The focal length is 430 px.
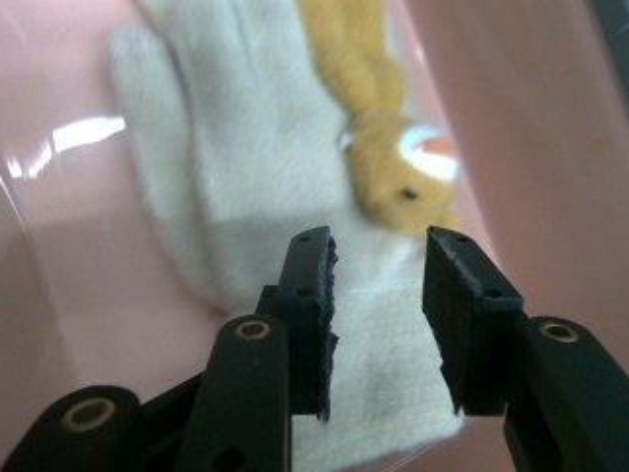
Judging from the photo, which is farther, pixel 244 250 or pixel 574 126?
pixel 574 126

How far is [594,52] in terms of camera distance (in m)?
0.132

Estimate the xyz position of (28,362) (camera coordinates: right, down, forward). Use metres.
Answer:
(-0.088, 0.039, 0.137)

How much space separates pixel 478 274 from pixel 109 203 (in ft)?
0.418

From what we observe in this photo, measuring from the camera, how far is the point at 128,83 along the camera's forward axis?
143mm

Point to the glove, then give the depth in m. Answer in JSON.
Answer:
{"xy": [250, 185], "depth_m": 0.121}

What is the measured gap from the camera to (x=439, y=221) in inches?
4.67

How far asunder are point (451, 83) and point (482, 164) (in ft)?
0.129

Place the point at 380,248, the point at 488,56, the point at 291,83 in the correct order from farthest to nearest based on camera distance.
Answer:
the point at 488,56
the point at 291,83
the point at 380,248

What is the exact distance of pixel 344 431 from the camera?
104 millimetres

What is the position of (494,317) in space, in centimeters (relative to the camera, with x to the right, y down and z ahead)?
(3.1, 1.4, 7.0)

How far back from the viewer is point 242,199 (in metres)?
0.120

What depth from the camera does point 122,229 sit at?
0.498 feet

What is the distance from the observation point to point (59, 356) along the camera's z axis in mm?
141

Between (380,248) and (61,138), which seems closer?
(380,248)

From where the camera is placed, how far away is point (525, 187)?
0.556 feet

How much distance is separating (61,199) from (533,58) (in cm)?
17.3

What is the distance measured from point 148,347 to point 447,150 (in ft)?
0.390
